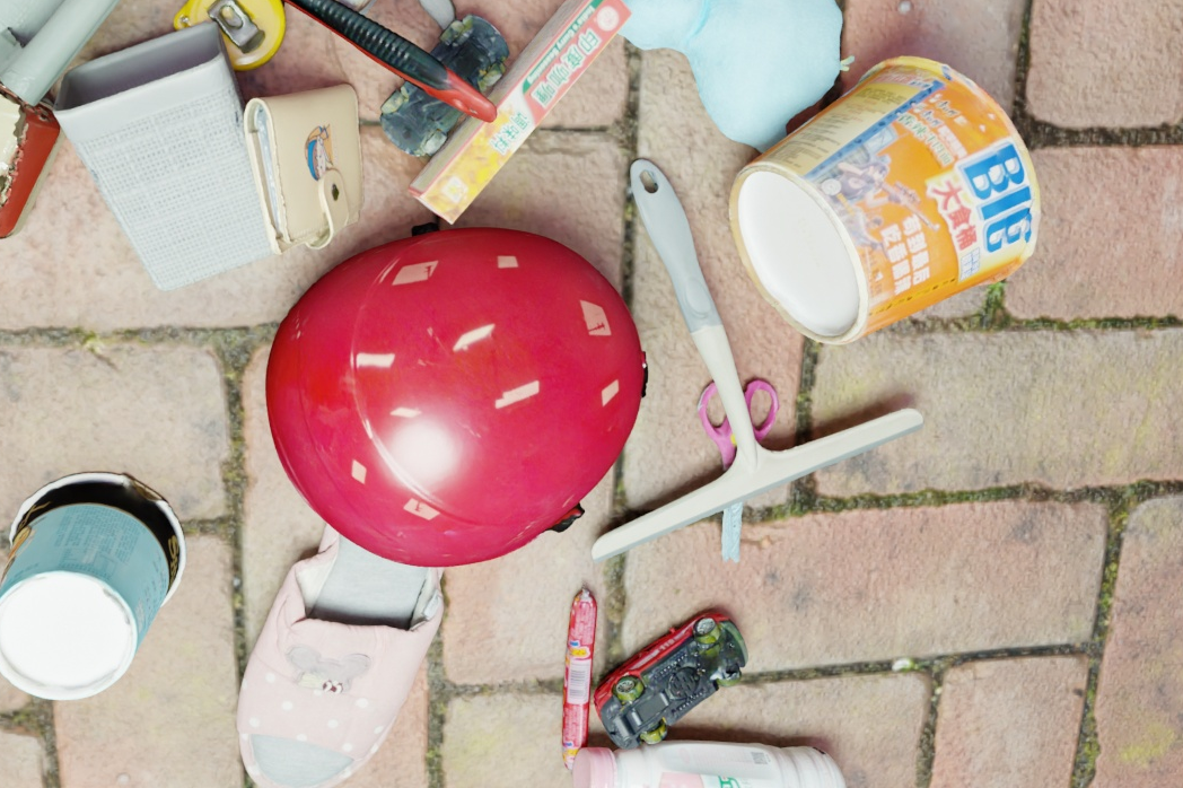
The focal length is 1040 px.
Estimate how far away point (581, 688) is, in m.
0.737
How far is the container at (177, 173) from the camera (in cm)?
57.5
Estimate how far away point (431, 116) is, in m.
0.606
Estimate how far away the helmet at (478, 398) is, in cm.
59.6
